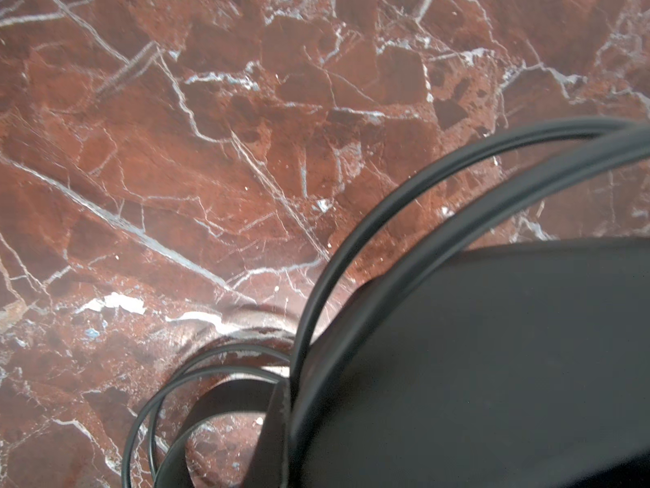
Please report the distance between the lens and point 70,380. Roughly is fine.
Point 70,380 sits about 8in away.
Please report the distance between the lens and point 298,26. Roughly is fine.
Point 298,26 sits about 8in away.
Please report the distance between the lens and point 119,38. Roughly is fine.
Point 119,38 sits about 7in away.
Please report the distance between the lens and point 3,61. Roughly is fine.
Point 3,61 sits about 7in away.
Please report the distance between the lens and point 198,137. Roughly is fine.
Point 198,137 sits about 8in away.
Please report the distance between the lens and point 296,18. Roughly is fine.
Point 296,18 sits about 8in away.
